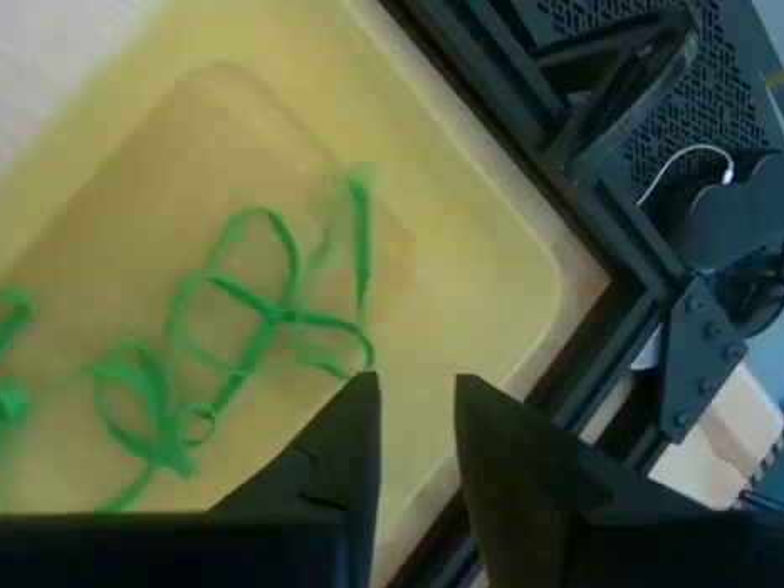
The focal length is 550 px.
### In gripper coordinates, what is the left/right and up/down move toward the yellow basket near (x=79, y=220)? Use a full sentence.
The gripper should go 9.9 cm to the left and 2.1 cm up.

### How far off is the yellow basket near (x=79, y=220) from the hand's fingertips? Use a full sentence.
The yellow basket near (x=79, y=220) is located 12.3 cm from the end effector's fingertips.

